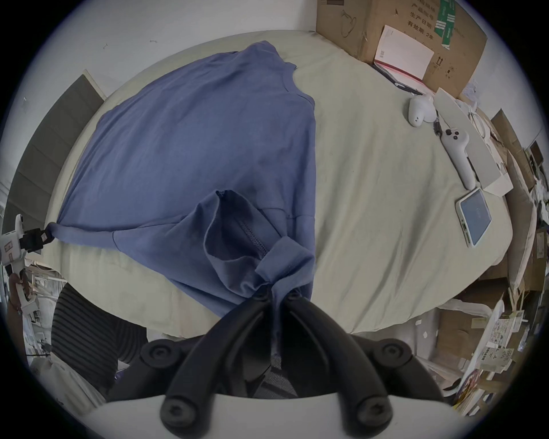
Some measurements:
[request] Looking at this photo, what's the depth of the surface at <200, 299>?
[reply] 116 millimetres
[request] How far is it from the surface at <216, 185> over to the surface at <219, 253>?
[reply] 64 millimetres
[request] In three-dimensional space, how far apart are the surface at <366, 92> and the surface at <348, 138>?
[reply] 162 millimetres
[request] How far back from the surface at <349, 201> is the surface at <204, 118> along the optical axis?
[reply] 30 millimetres
[request] Note to self: check how much farther the surface at <366, 92> is from the camera than the surface at <219, 253>.
[reply] 81 millimetres
[request] Find out if the surface at <348, 138> is farther than 82 millimetres from the camera
Answer yes or no.
[reply] yes
[request] From the camera, how far is the surface at <216, 185>?
[reply] 145 millimetres
